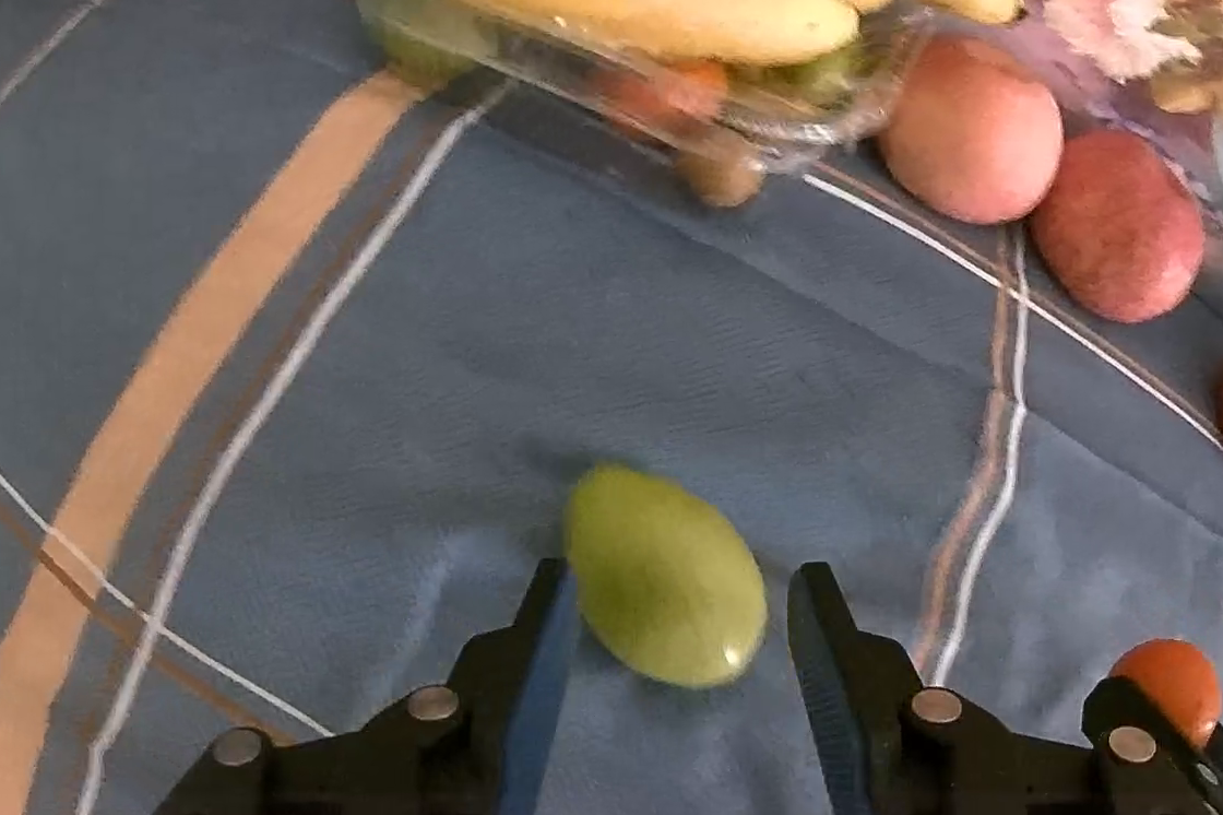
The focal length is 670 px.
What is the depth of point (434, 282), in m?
0.177
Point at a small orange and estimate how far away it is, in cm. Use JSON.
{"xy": [1165, 669], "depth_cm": 13.1}
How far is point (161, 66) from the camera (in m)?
0.183
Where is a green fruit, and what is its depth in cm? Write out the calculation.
Position in the image: (667, 575)
Opposite edges: (565, 523), (761, 640)
Size in pixels = √((761 - 565)² + (640 - 523)²) = 228 px
Real size ≈ 5.1 cm
Depth = focal length × real size / size in pixels = 670 × 5.1 / 228 = 15.0 cm
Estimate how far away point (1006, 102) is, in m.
0.193
